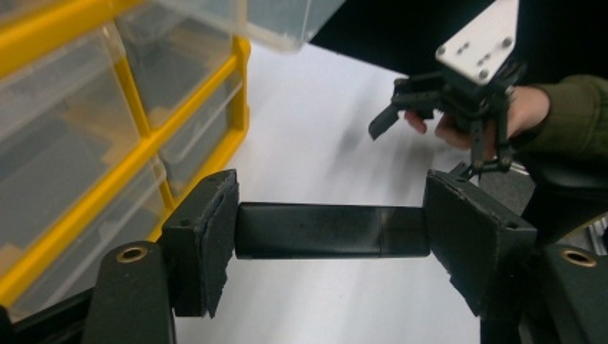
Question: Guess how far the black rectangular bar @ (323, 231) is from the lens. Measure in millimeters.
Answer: 83

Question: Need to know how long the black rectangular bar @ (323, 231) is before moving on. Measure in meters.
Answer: 0.052

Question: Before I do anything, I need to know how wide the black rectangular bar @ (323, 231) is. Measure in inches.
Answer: 0.5

